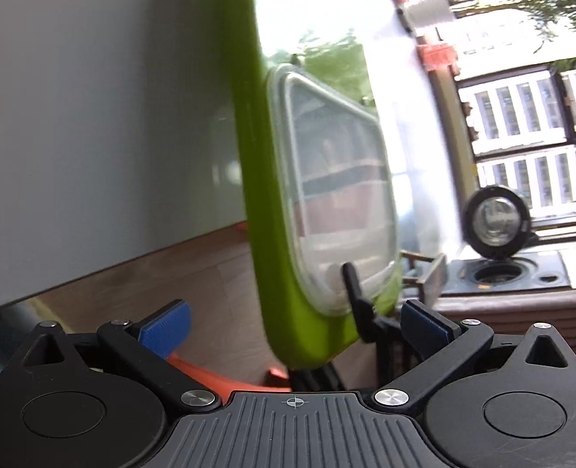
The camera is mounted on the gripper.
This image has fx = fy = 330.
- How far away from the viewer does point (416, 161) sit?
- 1.80 metres
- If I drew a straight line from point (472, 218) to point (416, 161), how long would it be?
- 0.53 metres
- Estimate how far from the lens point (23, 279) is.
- 0.10 metres
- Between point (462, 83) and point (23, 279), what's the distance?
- 2.90 metres
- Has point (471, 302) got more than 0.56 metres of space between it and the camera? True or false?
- true
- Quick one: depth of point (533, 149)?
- 2.02 metres
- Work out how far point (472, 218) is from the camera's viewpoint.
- 1.86 metres
